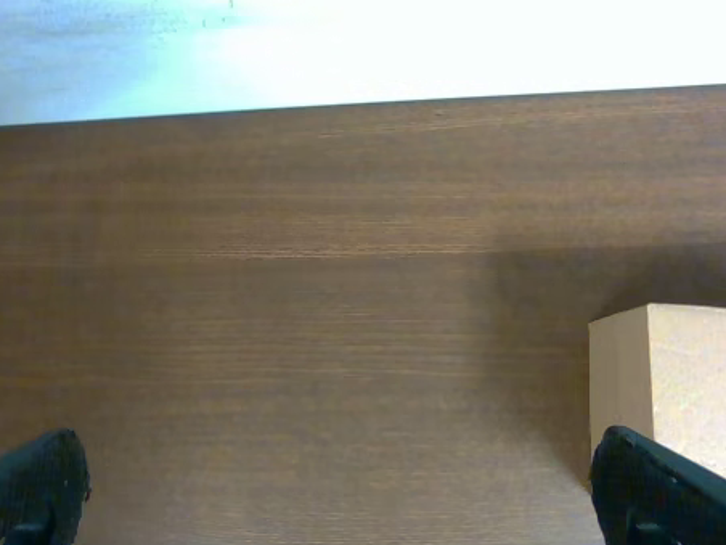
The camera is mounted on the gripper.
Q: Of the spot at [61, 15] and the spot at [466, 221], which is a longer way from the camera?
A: The spot at [466, 221]
